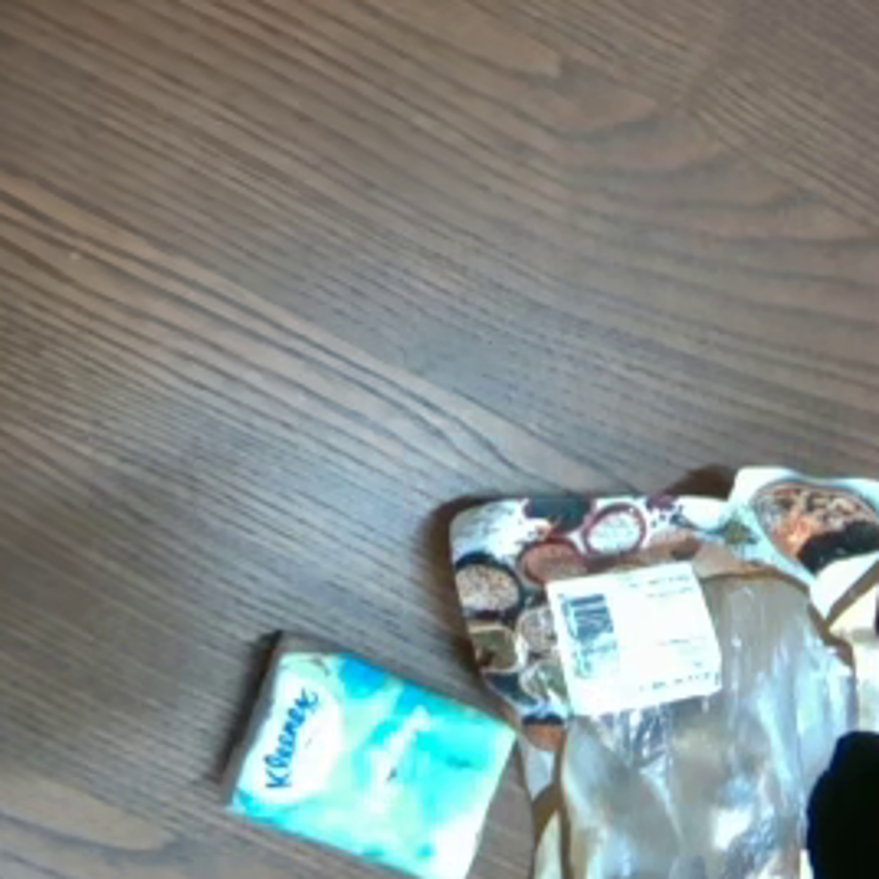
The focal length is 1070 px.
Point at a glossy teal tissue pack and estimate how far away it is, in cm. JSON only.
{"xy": [368, 759], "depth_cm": 30.9}
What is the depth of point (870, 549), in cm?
34.9
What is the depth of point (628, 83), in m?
0.37
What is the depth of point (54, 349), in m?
0.33
